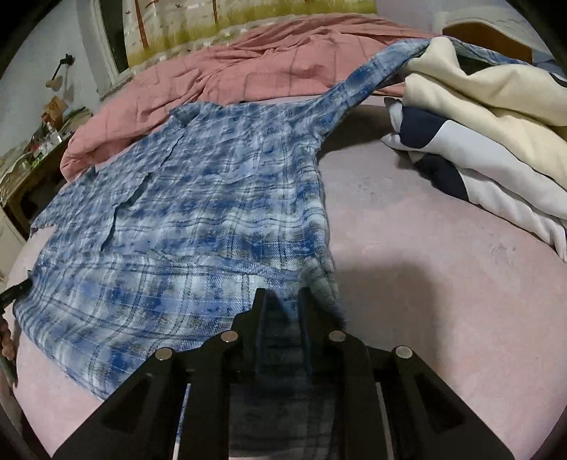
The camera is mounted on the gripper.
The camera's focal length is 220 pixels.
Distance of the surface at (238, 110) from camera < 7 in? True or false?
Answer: False.
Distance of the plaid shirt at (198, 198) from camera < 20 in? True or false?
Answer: True.
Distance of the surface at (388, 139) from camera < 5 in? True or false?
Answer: False.
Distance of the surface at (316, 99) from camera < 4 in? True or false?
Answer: False.
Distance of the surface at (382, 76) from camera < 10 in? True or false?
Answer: True.
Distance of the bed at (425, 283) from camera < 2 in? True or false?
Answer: False.
